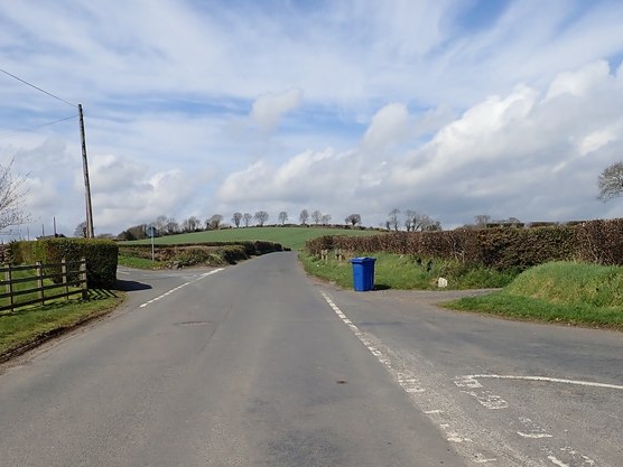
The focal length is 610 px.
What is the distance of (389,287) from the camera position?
78.4ft

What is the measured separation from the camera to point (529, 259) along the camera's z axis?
844 inches

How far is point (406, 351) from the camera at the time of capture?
9794mm

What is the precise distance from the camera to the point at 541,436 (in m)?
5.30

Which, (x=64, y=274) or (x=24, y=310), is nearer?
(x=24, y=310)

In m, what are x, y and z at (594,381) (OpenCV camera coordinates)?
(3.50, 1.83, 7.41)

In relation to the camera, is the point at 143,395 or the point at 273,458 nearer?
the point at 273,458

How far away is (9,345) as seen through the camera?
11.5 m

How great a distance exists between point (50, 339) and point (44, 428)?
708 centimetres

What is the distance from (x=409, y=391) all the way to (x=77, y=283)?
57.1 feet

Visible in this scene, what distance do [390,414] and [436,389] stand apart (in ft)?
4.05

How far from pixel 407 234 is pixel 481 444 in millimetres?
27789

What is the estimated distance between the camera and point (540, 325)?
42.4ft

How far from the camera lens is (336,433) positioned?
5.51m

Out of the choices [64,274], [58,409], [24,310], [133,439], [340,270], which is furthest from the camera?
[340,270]

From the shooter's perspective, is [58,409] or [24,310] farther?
[24,310]

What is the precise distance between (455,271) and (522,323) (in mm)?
9795

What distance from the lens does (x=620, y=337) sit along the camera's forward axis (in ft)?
35.7

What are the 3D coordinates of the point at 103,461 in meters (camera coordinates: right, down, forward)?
(-1.69, 1.86, 4.99)

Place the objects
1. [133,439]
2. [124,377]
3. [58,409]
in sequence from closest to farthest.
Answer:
[133,439]
[58,409]
[124,377]

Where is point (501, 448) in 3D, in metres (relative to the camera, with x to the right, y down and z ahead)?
(1.58, 1.79, 5.01)

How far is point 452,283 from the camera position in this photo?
22.4 m

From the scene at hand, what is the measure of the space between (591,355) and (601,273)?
6481 mm
